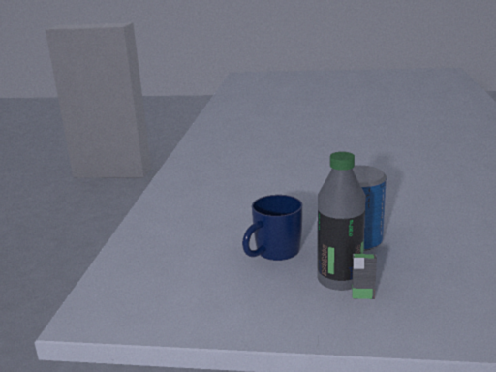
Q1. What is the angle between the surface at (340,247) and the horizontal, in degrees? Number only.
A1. 90

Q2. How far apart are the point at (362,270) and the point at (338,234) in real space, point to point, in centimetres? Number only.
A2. 5.3

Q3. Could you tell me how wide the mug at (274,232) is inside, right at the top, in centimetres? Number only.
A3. 7.0

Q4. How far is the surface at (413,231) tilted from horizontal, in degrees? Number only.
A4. 0

